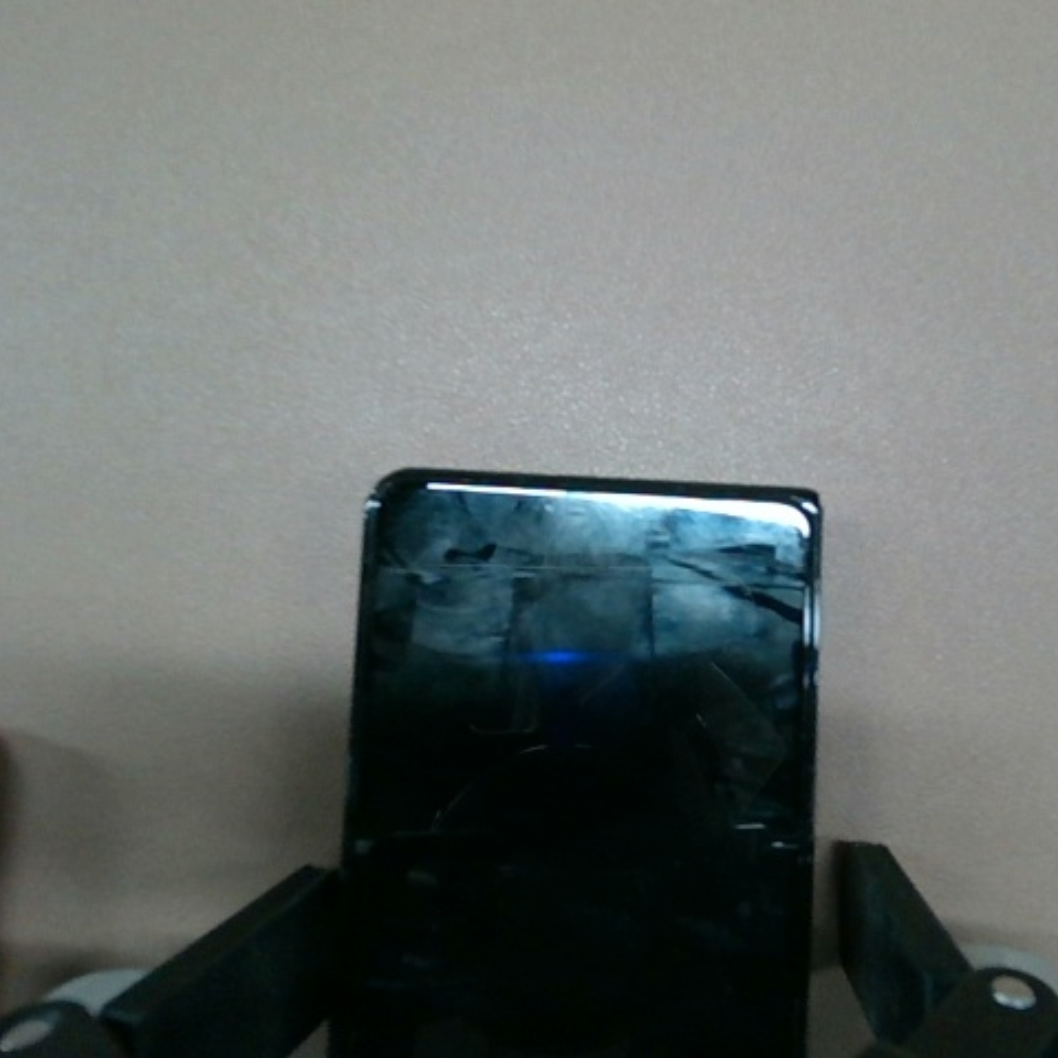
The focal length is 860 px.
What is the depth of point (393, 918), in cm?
11.3
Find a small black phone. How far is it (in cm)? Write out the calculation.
Position in the image: (583, 803)
Opposite edges: (351, 762), (811, 785)
Size in the image = √((811 − 351)² + (785 − 762)²) = 461 px
True size ≈ 6.2 cm
Distance from the camera = focal length × true size ÷ size in the image = 860 × 6.2 ÷ 461 = 11.6 cm
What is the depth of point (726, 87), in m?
0.145
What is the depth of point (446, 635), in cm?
11.5
